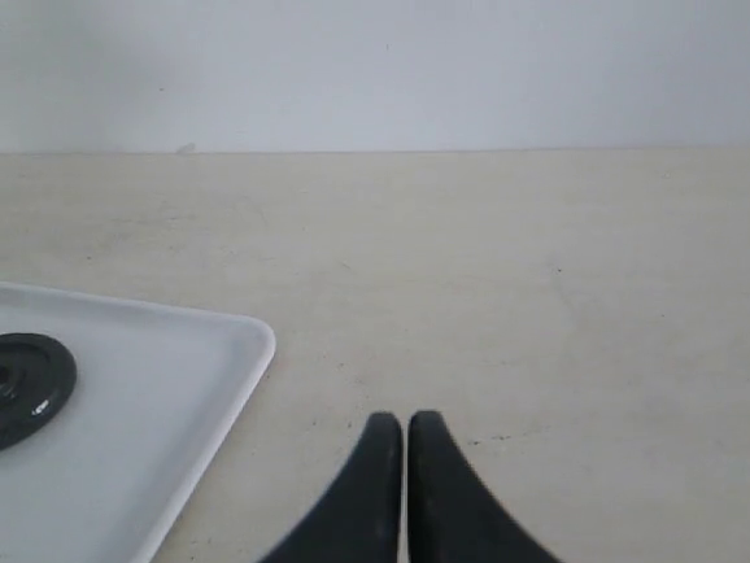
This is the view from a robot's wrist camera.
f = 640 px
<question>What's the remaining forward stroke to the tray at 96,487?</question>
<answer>Approximately 6.7 in</answer>
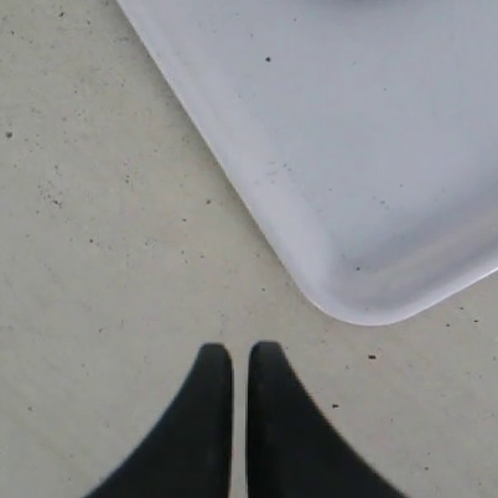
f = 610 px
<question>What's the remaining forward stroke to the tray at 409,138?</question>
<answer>Approximately 4.9 in</answer>
